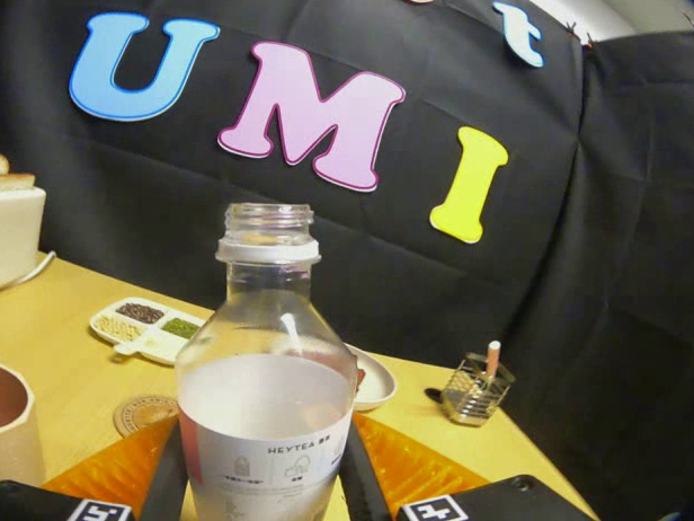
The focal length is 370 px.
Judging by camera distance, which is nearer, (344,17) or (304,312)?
(304,312)

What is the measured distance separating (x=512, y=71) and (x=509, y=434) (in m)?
0.978

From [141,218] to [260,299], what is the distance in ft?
2.238

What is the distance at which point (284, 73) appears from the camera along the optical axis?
0.675 metres

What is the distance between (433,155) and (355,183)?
0.205 meters

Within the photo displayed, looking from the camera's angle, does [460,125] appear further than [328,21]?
Yes

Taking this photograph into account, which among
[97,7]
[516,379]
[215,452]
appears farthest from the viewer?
[516,379]

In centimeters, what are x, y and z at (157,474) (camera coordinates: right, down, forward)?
(-5.4, 7.7, 8.5)

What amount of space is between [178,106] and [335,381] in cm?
73.8

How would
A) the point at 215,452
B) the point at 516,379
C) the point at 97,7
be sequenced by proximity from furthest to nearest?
the point at 516,379
the point at 97,7
the point at 215,452

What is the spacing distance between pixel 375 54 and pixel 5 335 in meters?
0.906

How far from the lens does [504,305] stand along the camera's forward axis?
939 mm

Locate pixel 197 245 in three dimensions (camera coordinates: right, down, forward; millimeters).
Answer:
(-299, -36, 701)

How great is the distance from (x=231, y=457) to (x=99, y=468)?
0.044m

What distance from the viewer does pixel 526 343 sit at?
91.3 centimetres

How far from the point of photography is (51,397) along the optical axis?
22.7 cm

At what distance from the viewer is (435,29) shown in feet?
2.452

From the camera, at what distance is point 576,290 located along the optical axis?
87.1 centimetres

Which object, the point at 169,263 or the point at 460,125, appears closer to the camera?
the point at 169,263

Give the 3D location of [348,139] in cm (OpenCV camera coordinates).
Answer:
(1.2, -28.9, 73.8)

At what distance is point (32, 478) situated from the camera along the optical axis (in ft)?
0.337

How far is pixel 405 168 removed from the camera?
2.576 feet

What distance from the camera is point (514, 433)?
0.465 m
